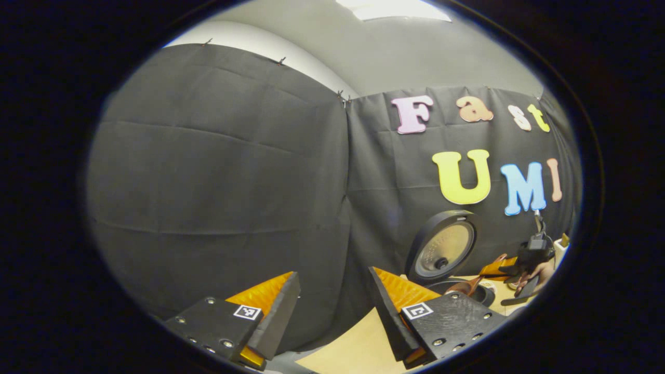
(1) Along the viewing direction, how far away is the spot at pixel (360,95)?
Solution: 284.0 cm
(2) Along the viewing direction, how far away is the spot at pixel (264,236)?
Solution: 61.4 cm
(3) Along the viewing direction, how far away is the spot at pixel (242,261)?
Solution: 51.3 cm
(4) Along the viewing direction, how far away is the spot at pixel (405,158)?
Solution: 95.4 cm
